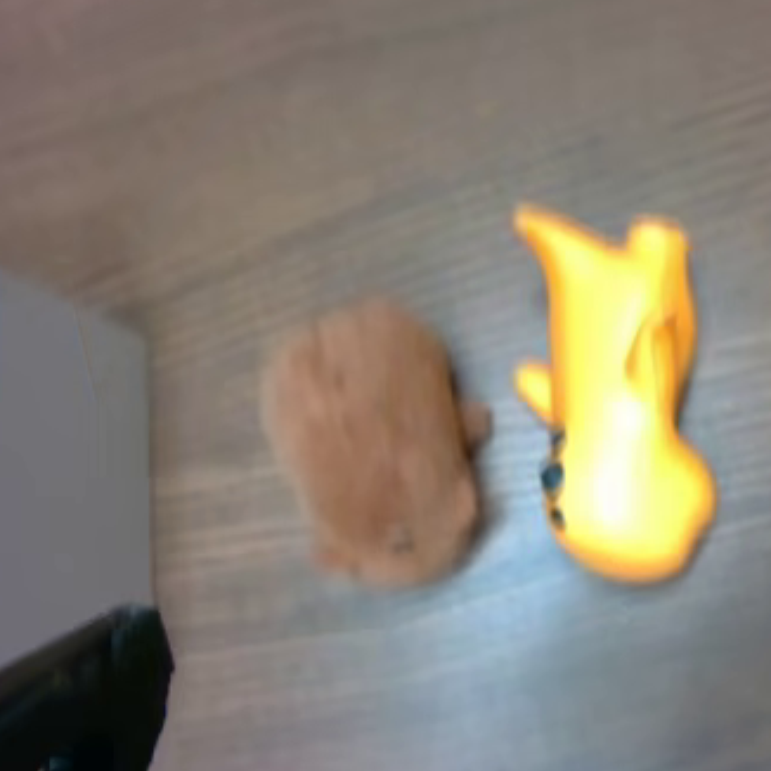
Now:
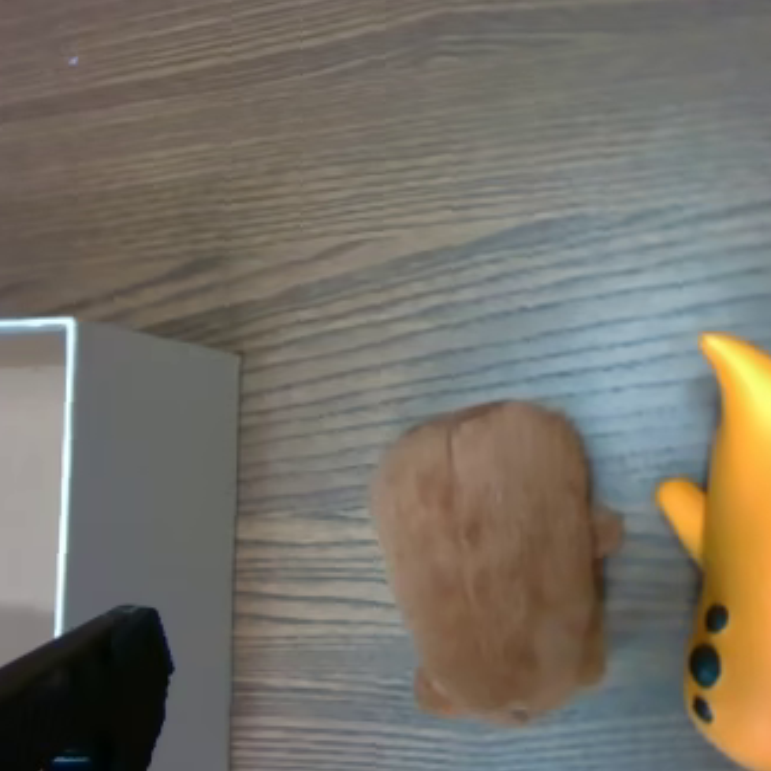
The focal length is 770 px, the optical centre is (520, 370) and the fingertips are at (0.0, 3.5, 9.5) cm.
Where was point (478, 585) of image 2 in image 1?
[347, 425]
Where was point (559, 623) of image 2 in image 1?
[423, 453]
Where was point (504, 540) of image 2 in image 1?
[365, 384]
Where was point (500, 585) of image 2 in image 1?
[365, 420]
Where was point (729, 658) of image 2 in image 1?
[570, 464]
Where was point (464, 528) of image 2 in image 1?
[331, 382]
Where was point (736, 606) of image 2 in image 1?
[571, 423]
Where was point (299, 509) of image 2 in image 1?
[208, 461]
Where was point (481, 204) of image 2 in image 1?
[344, 183]
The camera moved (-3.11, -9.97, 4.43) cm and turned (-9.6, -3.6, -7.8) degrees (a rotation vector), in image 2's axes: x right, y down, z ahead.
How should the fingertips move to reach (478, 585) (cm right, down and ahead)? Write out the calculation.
Same point in image 1: (347, 425)
Lens distortion: small
Without the rotation = (347, 425) rotated by (9.6, 3.6, 7.8) degrees = (399, 276)
Shift in y = 276 - 585 = -309 px
Pixels from centre = 276 - 370 = -94 px
Depth = (focal length · move down - pixels from centre · move ahead) / shift = (770 · (-9.97) - (-94) · 4.43) / (-309) = (-7676.9 - (-416.42)) / (-309) = -7260.48 / (-309) = 23.5 cm
Right of the camera = (x - centre x) · depth / focal length = (478 - 520) · 23.5 / 770 = -1.3 cm
Down from the camera = (y - centre y) · depth / focal length = (585 - 370) · 23.5 / 770 = 6.6 cm
From the fingertips = (right, down, depth) - fingertips = (-1.3, 6.6, 23.5) - (0.0, 3.5, 9.5) = (-1.3, 3.1, 14.0) cm
Between the fingers? no
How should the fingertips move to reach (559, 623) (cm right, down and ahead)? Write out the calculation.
Same point in image 1: (423, 453)
Lens distortion: small
Without the rotation = (423, 453) rotated by (9.6, 3.6, 7.8) degrees = (470, 313)
Shift in y = 313 - 623 = -310 px
Pixels from centre = 313 - 370 = -57 px
Depth = (focal length · move down - pixels from centre · move ahead) / shift = (770 · (-9.97) - (-57) · 4.43) / (-310) = (-7676.9 - (-252.51)) / (-310) = -7424.39 / (-310) = 23.9 cm
Right of the camera = (x - centre x) · depth / focal length = (559 - 520) · 23.9 / 770 = 1.2 cm
Down from the camera = (y - centre y) · depth / focal length = (623 - 370) · 23.9 / 770 = 7.9 cm
From the fingertips = (right, down, depth) - fingertips = (1.2, 7.9, 23.9) - (0.0, 3.5, 9.5) = (1.2, 4.4, 14.4) cm
Between the fingers? no
